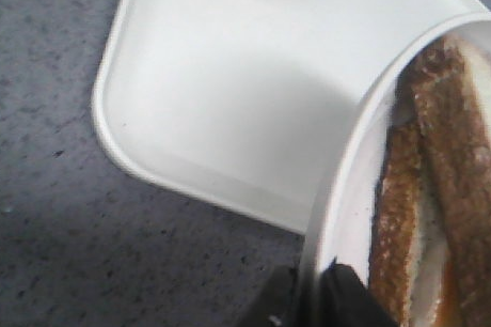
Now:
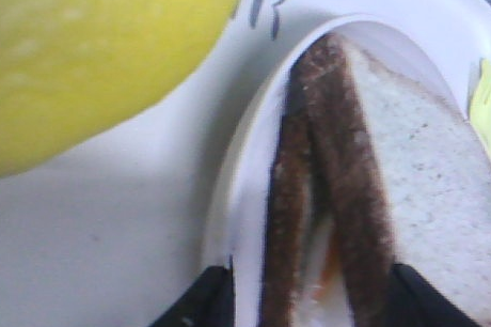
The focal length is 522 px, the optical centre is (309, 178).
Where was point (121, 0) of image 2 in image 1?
out of view
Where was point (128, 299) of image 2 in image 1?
[264, 72]
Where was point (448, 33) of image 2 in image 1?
hidden
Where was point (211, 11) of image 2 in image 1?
out of view
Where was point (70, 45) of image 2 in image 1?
out of view
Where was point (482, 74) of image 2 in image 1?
out of view
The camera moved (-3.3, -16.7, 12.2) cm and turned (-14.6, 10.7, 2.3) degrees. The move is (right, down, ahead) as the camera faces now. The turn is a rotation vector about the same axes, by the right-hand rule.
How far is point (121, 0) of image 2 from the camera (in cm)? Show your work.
Match in image 1: out of view, so can't triangulate
Depth: about 8.5 cm
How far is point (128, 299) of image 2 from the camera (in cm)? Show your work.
Match in image 1: (264, 72)
Lens distortion: small
With the camera's turn undone = (264, 72) rotated by (14.6, -10.7, -2.3) degrees = (146, -81)
Parallax in y = -81 - 299 = -380 px
Pixels from centre = -81 - 178 = -259 px
Depth = (focal length * move down - pixels from centre * move ahead) / parallax = (522 * (-16.7) - (-259) * 12.2) / (-380) = (-8717.4 - (-3159.8)) / (-380) = -5557.6 / (-380) = 14.6 cm
